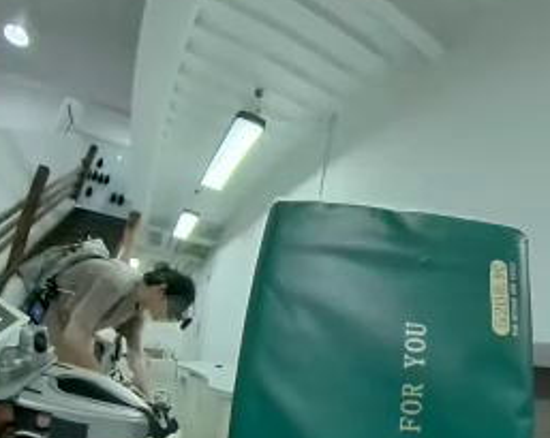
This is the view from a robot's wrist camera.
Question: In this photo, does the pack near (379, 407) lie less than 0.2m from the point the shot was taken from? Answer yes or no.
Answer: Yes.

